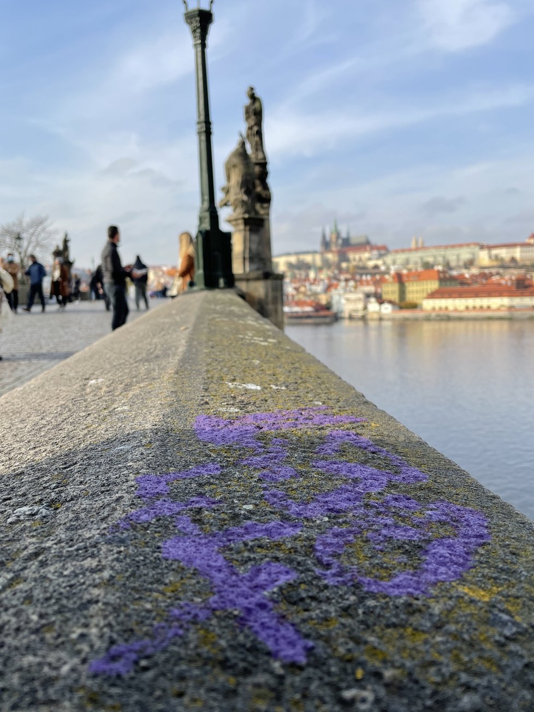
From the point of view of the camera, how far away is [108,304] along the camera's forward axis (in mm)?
17172

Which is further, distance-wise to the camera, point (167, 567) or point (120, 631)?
point (167, 567)

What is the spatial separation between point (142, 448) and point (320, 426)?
1.94ft

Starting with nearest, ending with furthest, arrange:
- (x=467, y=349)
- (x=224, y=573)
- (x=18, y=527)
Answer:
(x=224, y=573), (x=18, y=527), (x=467, y=349)

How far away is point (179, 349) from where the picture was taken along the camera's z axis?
11.9 feet

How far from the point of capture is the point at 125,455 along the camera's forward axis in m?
1.64

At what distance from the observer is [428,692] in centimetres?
76

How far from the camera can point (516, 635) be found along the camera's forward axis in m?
0.88

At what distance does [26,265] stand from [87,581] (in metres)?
45.8

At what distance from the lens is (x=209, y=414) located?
2086 mm

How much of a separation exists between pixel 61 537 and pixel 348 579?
1.73ft

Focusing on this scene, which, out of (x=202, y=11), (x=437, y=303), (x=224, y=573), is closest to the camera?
(x=224, y=573)

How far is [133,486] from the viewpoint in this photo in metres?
1.36

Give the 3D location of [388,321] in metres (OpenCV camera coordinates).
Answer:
(8.57, -2.41, 45.31)

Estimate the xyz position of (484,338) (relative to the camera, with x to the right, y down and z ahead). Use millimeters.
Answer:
(7427, -589, 21984)

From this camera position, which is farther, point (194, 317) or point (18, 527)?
point (194, 317)

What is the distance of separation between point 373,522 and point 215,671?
0.52 meters

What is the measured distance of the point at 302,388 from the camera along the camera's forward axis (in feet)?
8.66

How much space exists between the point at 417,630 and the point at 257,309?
10.5m

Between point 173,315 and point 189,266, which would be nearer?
point 173,315

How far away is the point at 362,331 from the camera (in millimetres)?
32906

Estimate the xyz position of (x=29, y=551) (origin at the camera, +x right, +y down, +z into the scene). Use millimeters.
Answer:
(-420, 345, 1134)

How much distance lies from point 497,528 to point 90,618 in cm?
80
